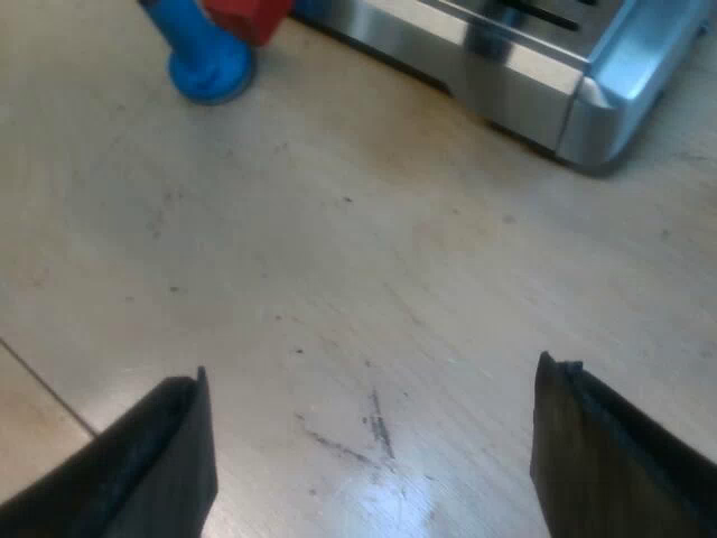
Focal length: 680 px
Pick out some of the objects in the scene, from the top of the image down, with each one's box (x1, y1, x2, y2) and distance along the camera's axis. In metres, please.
- blue plastic cylinder: [140, 0, 253, 104]; 0.384 m
- silver metal toaster: [295, 0, 714, 170]; 0.295 m

